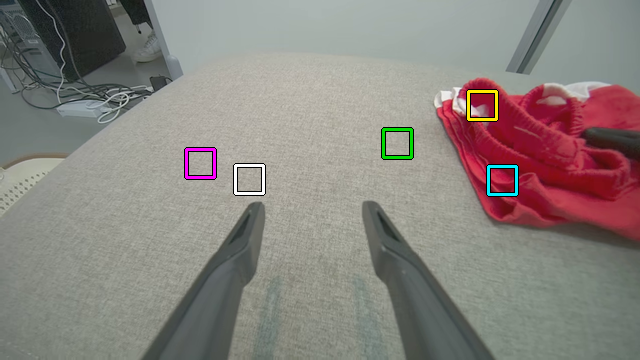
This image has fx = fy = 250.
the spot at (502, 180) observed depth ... 171 mm
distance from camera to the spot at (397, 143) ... 212 mm
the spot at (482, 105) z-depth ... 182 mm
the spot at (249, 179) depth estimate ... 189 mm
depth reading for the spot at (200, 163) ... 203 mm
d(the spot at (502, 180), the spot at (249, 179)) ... 185 mm
